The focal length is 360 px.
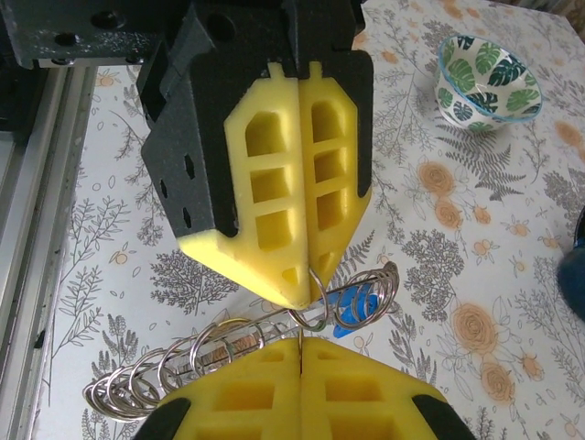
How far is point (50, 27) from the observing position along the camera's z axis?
0.074 meters

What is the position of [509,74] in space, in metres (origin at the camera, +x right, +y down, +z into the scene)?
(0.248, -0.166, 0.401)

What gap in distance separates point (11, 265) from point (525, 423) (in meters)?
0.380

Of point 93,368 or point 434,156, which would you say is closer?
point 93,368

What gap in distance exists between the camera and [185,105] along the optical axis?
0.242ft

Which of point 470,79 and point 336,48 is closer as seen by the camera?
point 336,48

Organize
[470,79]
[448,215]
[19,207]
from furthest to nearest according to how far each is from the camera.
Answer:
[470,79]
[448,215]
[19,207]

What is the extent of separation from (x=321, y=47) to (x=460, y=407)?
0.274 meters

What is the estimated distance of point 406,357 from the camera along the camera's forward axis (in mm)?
265

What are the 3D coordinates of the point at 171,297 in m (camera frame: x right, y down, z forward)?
(-0.083, 0.053, 0.246)

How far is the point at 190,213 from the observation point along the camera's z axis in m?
0.089

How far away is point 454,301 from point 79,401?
0.278 metres

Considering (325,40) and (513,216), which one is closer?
(325,40)

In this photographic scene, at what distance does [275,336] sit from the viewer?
0.249 meters

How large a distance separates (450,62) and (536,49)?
0.245m

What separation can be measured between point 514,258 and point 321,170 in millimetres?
315

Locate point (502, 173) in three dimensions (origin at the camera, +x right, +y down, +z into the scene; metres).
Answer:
(0.229, -0.051, 0.386)

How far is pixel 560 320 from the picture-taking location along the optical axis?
31.4cm

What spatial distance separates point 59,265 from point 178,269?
3.10 inches

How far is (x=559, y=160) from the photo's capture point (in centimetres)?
42.1

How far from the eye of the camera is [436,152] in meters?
0.375

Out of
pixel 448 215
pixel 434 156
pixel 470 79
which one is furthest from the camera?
pixel 470 79

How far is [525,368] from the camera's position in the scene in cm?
28.4
